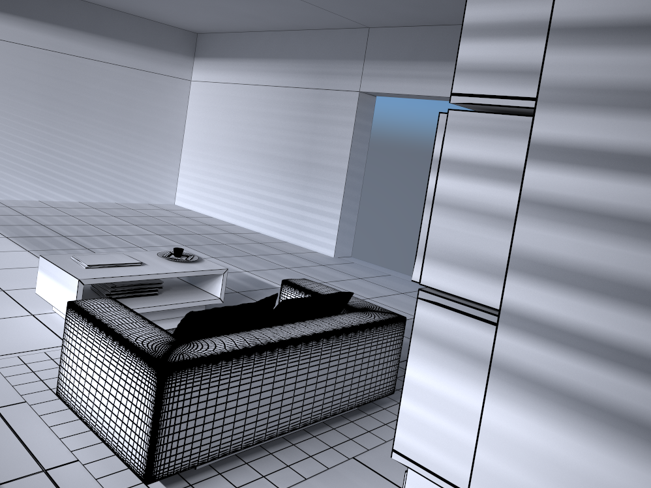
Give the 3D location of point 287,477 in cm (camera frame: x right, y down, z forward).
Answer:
(-17, 103, 268)

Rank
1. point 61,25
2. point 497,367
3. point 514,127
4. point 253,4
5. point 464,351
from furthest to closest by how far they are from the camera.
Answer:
point 61,25
point 253,4
point 464,351
point 514,127
point 497,367

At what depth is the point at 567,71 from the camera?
917 millimetres

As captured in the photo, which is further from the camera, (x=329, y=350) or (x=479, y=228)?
(x=329, y=350)

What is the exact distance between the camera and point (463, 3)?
5.45 meters

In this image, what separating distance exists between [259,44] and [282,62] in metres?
0.64

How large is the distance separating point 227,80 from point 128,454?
7.67 metres

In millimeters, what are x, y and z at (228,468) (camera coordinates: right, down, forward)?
(-429, 988, 2668)

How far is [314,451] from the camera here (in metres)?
2.92

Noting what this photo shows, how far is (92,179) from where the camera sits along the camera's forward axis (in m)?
9.07

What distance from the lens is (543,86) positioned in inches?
37.2

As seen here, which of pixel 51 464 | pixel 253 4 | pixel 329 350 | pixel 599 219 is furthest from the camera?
pixel 253 4

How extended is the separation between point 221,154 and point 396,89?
3.55 m

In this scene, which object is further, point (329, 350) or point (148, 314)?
point (148, 314)

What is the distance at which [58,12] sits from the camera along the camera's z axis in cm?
805

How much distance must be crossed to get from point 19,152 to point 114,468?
7.02m

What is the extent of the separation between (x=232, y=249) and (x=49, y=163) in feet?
11.4

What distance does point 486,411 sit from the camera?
41.1 inches

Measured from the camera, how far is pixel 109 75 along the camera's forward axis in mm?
8819

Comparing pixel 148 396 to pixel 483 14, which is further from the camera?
pixel 148 396

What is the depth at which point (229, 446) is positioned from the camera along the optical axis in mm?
2628

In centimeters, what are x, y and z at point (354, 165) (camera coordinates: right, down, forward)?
(39, -105, 760)

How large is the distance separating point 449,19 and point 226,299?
387 cm
